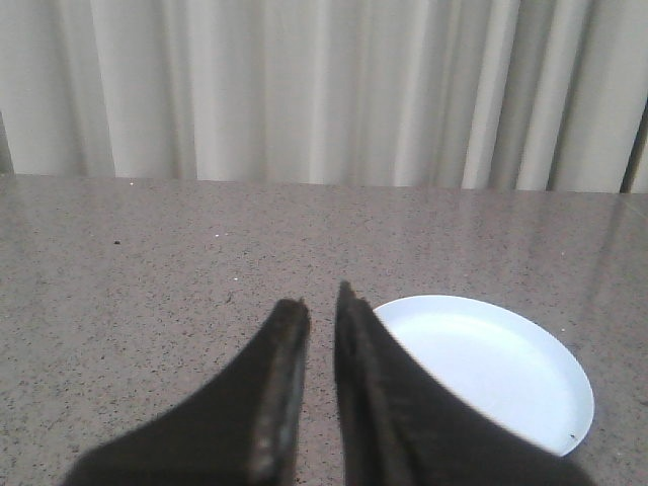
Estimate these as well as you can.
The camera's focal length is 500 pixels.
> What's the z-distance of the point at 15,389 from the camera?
The point at 15,389 sits about 37.6 cm away.
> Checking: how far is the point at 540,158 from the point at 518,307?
Approximately 35.5 cm.
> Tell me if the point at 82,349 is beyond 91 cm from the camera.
No
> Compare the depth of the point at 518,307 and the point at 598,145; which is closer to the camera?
The point at 518,307 is nearer the lens.
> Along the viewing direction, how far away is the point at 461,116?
Approximately 74.7 cm.
